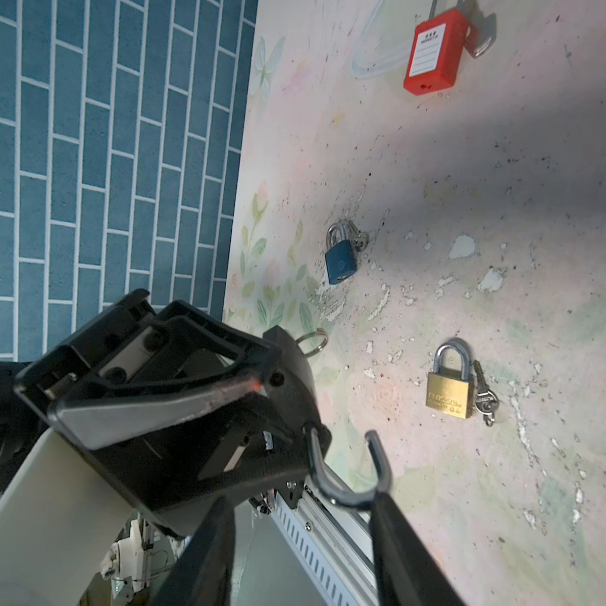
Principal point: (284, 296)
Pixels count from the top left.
Output the position of the small key minus the position of the fingertips, along camera axes x right, y down, z forward, in millimeters.
Answer:
(140, 5, 157)
